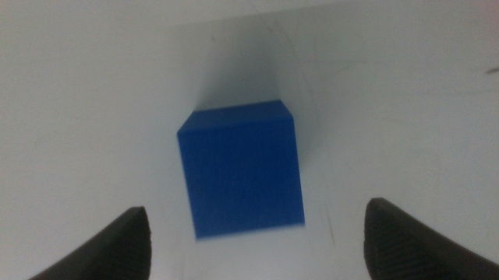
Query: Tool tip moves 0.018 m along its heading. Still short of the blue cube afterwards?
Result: Yes
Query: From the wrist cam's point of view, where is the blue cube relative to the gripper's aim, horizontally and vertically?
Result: Left by 0.007 m / up by 0.008 m
